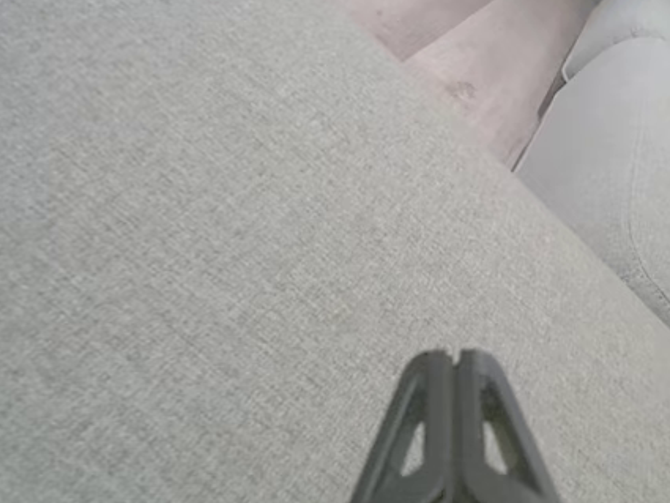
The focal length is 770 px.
the spot at (x=183, y=27) vs the spot at (x=38, y=84) farther: the spot at (x=183, y=27)
the spot at (x=380, y=361) camera range: 22.9 cm
the spot at (x=513, y=73) vs the spot at (x=398, y=260) depth delta: 163.3 cm
camera range to the spot at (x=279, y=276): 23.0 cm
the spot at (x=300, y=352) range from camera: 21.3 cm
estimated 3D distance, the spot at (x=398, y=260) to the spot at (x=38, y=84): 12.1 cm
the spot at (x=183, y=27) to the spot at (x=380, y=361) straight line: 15.0 cm
